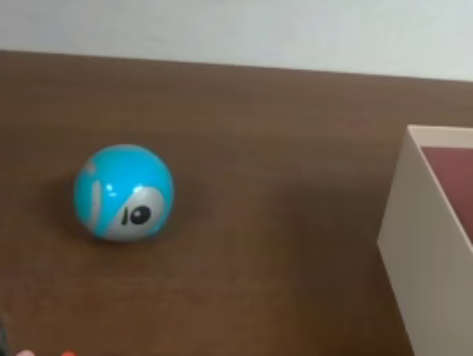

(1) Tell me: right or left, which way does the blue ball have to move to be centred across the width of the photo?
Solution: right
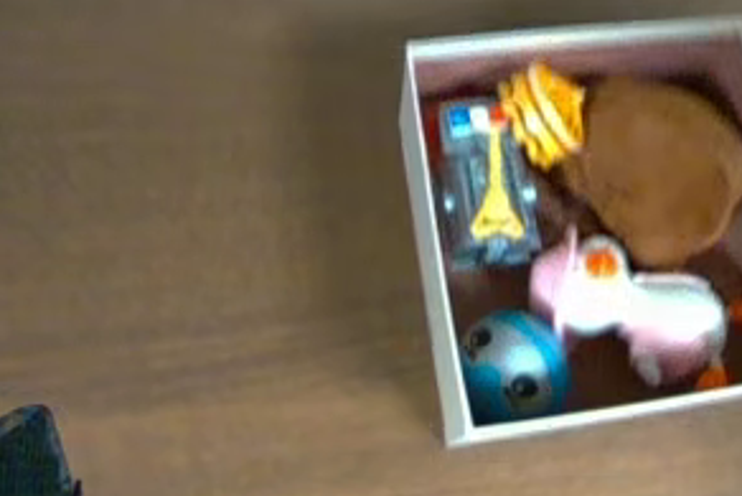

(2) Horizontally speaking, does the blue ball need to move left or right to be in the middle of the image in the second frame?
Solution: left
